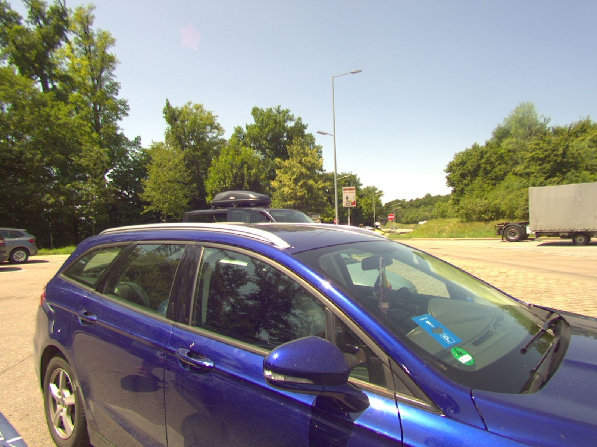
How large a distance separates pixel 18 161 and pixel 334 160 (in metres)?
22.6

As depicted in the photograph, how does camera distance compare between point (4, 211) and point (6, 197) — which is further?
point (4, 211)

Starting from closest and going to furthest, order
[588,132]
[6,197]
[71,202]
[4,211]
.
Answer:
[6,197], [4,211], [71,202], [588,132]

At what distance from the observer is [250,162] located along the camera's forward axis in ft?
121

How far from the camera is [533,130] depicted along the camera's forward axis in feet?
141

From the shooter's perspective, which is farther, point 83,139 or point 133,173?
point 133,173

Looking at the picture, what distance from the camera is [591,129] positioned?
138 feet

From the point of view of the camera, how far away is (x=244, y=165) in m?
35.8

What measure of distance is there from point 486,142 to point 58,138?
48.9 meters

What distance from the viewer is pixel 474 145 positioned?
161 ft

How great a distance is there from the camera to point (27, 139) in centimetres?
2396

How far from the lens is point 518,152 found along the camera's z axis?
157ft

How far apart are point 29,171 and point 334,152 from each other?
23452mm

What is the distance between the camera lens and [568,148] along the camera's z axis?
36.3 meters

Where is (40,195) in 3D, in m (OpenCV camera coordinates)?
(-17.20, -1.85, 23.90)

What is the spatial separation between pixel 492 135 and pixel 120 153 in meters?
47.4

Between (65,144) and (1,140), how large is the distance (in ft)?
14.8

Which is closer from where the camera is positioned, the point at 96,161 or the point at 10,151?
the point at 10,151

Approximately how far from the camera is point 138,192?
36.7 metres

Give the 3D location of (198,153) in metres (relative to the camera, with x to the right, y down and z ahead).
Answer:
(-13.47, -9.13, 49.40)

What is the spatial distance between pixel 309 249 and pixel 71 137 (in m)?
31.8

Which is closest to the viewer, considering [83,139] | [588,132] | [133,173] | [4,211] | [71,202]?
[4,211]

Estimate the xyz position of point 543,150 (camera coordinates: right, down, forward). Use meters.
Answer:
(23.60, -6.87, 37.32)
